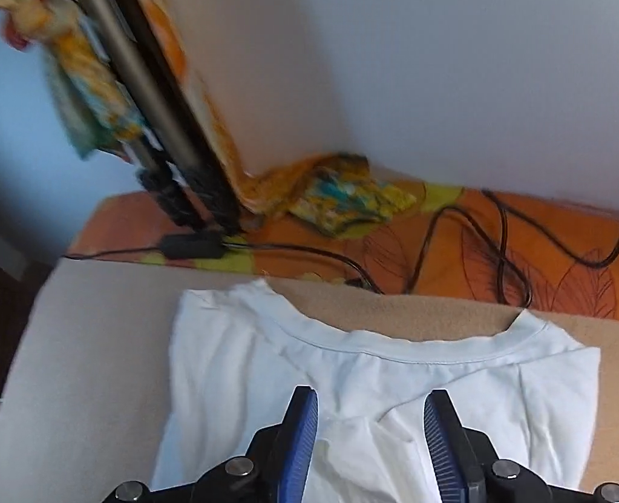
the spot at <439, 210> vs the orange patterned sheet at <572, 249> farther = The spot at <439, 210>
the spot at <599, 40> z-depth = 5 inches
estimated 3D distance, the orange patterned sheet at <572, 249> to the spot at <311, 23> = 8 inches
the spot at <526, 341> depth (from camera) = 6 inches
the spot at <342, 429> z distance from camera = 7 inches
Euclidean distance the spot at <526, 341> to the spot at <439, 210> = 4 inches
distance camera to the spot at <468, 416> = 6 inches
